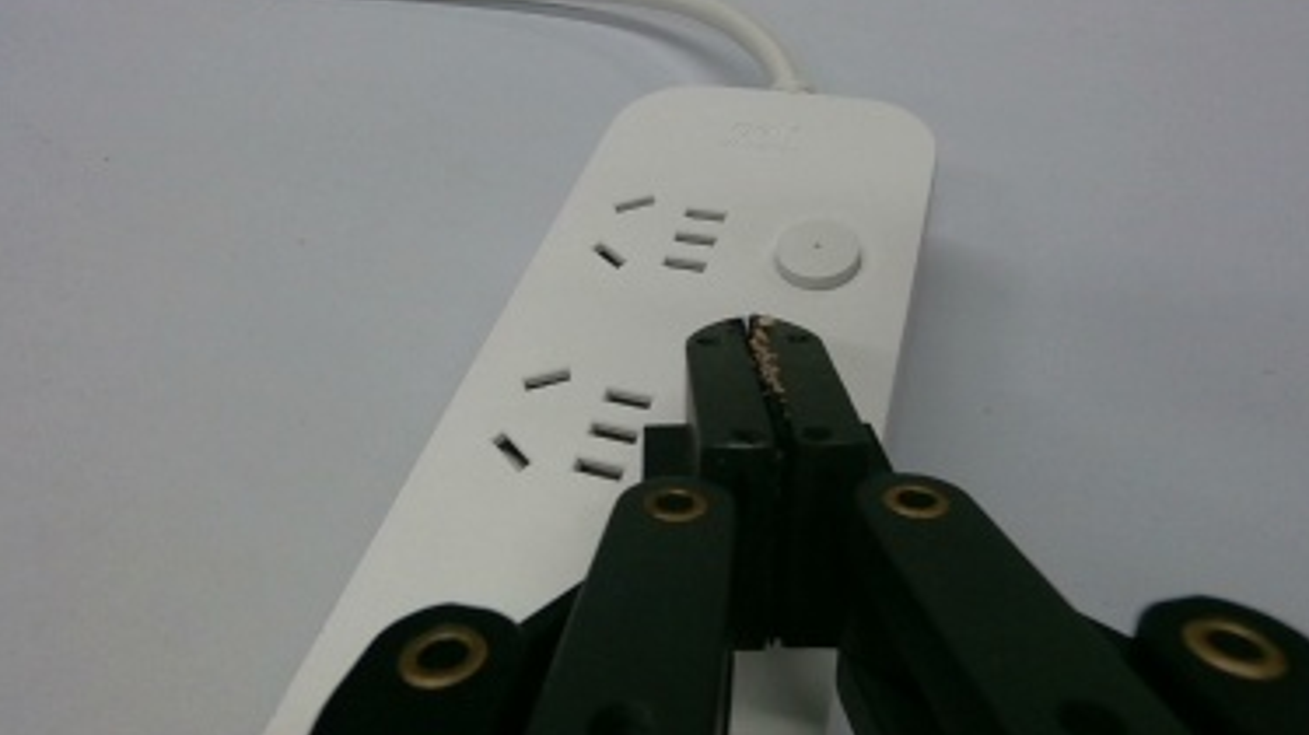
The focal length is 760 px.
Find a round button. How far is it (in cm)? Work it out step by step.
Position in the image: (820, 253)
Edge pixels: (775, 253), (859, 253)
Size in pixels = 859 − 775 = 84 px
Physical size ≈ 1.4 cm
Depth = focal length × physical size / size in pixels = 760 × 1.4 / 84 = 12.7 cm
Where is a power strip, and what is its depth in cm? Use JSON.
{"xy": [642, 323], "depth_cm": 12.6}
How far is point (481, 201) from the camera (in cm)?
20.0
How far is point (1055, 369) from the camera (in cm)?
14.8
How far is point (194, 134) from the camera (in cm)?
23.8
